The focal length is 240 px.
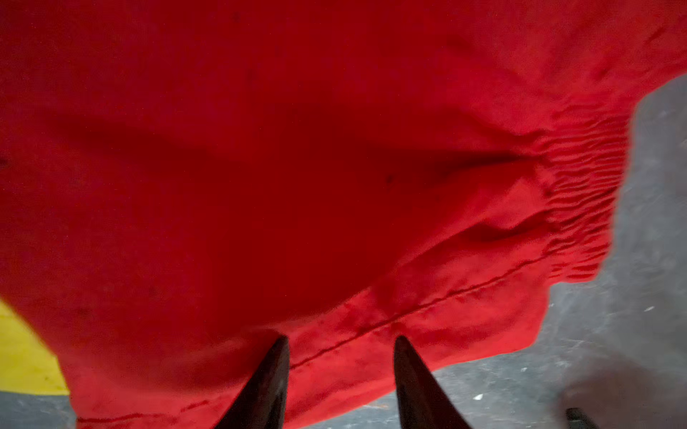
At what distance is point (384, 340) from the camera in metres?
0.12

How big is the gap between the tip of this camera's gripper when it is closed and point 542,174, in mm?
125

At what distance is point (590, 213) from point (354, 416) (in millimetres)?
233

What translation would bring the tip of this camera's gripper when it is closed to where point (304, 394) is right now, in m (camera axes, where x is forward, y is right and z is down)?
(0.025, -0.017, 0.033)

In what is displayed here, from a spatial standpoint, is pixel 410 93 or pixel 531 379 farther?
pixel 531 379

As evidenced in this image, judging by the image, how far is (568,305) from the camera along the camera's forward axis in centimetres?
25.0

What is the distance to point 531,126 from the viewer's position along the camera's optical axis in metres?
0.11

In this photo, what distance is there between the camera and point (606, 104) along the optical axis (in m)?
0.11

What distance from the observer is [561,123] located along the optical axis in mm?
115

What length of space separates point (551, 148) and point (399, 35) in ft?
0.29

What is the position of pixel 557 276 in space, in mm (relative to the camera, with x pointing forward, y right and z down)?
(144, 130, 36)

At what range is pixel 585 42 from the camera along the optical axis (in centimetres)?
10.0

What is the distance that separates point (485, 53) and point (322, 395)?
0.537ft

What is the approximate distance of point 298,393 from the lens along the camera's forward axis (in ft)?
0.39

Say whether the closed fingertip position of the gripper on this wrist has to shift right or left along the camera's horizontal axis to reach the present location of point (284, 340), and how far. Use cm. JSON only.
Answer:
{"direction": "left", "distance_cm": 2.1}

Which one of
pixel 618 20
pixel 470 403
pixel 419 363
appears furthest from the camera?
pixel 470 403

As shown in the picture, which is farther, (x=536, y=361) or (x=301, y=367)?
(x=536, y=361)

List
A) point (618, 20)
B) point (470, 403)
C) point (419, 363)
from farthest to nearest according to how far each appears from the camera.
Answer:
point (470, 403)
point (618, 20)
point (419, 363)

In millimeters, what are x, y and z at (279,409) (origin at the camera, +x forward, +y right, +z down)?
(82, -21, 63)

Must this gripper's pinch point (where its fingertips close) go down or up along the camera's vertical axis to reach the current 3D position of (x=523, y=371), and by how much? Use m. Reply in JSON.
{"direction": "down", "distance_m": 0.115}

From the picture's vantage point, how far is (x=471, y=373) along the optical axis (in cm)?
24.6

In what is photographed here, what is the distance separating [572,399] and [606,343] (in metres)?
0.09

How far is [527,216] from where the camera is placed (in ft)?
0.41

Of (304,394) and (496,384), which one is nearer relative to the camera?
(304,394)

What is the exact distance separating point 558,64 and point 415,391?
134 millimetres

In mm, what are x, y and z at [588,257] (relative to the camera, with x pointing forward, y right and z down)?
(135, 139, 24)
